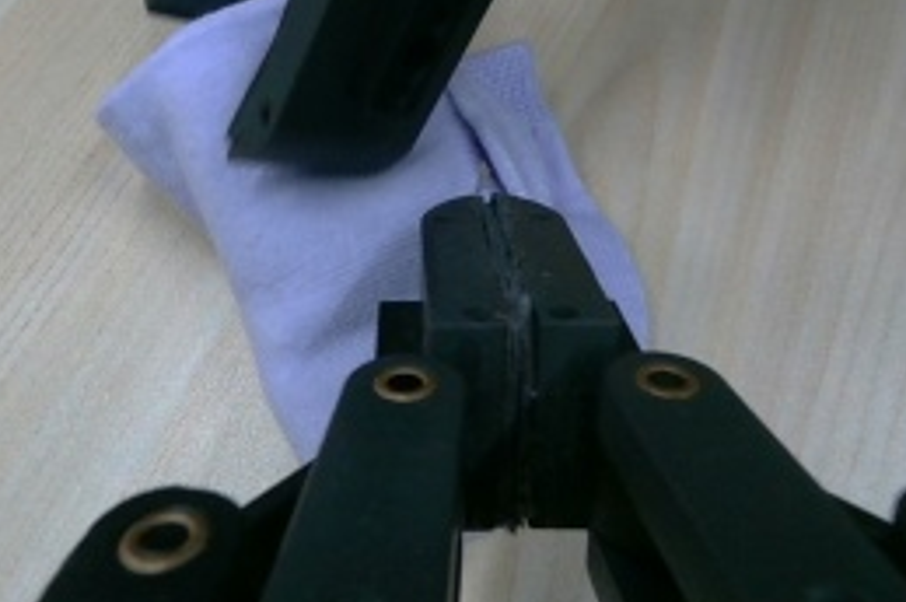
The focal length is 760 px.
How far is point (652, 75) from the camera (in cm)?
15.3
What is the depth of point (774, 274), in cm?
13.3
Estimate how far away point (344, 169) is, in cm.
11.2
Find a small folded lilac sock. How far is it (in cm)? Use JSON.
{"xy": [334, 222], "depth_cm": 11.5}
